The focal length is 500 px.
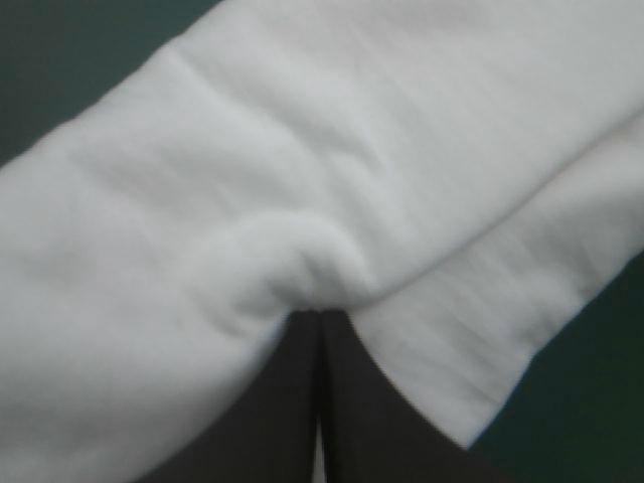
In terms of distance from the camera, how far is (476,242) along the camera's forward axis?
13.3 centimetres

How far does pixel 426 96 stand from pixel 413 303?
0.053m

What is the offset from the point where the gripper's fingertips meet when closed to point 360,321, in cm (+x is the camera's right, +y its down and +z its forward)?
(0.9, -0.5, 0.4)

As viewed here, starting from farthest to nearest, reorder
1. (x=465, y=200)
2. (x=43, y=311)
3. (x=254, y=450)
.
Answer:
(x=465, y=200) → (x=43, y=311) → (x=254, y=450)

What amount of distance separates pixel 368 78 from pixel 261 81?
0.027 meters

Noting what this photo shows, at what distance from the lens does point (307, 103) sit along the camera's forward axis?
11.8 cm

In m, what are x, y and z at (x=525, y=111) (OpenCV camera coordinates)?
(0.055, -0.028, 0.133)

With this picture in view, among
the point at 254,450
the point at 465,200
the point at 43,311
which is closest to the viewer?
the point at 254,450

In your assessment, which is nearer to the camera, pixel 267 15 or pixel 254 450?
pixel 254 450

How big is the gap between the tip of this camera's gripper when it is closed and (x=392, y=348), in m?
0.018

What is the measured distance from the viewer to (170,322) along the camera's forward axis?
106 mm

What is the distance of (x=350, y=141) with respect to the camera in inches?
4.73

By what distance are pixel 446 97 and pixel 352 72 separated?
25 mm

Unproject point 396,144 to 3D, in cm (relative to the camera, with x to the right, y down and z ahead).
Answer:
(2.0, -1.8, 12.3)

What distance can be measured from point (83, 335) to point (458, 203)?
0.294ft

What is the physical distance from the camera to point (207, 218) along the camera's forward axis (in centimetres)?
11.3

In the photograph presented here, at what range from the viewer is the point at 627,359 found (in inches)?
6.10

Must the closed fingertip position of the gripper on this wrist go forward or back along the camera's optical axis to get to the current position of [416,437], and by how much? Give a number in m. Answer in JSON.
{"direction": "back", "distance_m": 0.051}

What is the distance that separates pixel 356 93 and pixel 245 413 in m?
0.079

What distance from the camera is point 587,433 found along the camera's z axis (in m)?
0.149

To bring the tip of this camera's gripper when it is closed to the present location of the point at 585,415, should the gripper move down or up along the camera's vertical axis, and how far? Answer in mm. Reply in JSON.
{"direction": "down", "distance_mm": 28}

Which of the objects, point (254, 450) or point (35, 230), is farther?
point (35, 230)

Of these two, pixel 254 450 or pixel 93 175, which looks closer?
pixel 254 450

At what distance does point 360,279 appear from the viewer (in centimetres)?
11.7

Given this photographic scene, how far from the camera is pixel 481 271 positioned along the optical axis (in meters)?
0.132

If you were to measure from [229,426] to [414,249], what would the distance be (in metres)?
0.064

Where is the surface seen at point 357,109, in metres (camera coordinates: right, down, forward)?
(0.010, -0.026, 0.122)
